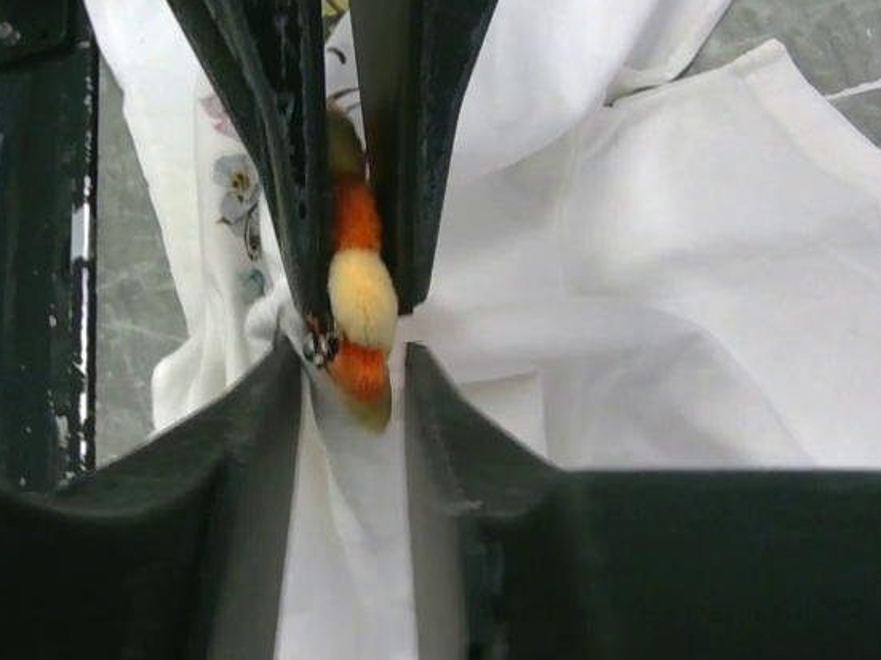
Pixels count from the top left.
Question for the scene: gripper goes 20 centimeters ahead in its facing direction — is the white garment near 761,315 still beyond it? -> no
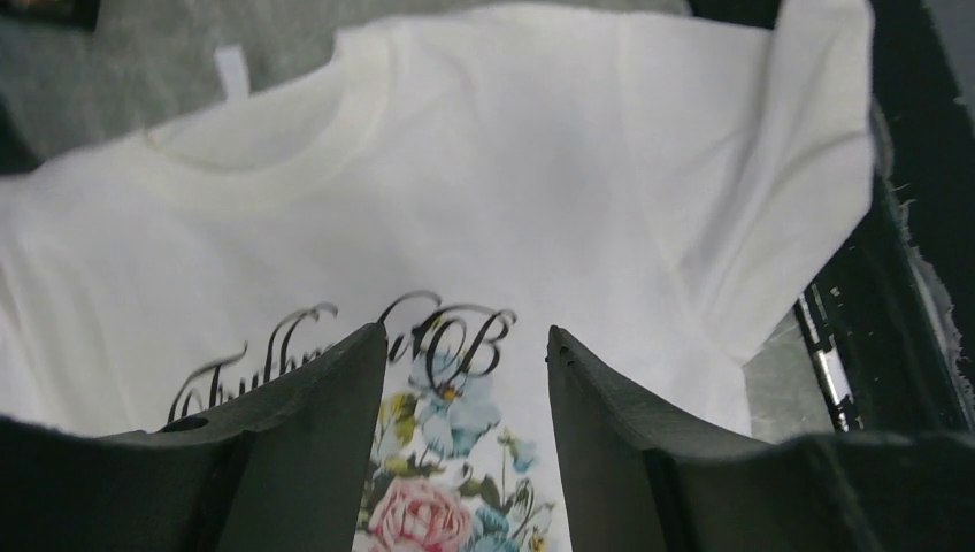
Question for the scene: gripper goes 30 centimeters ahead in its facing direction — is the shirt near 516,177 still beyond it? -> no
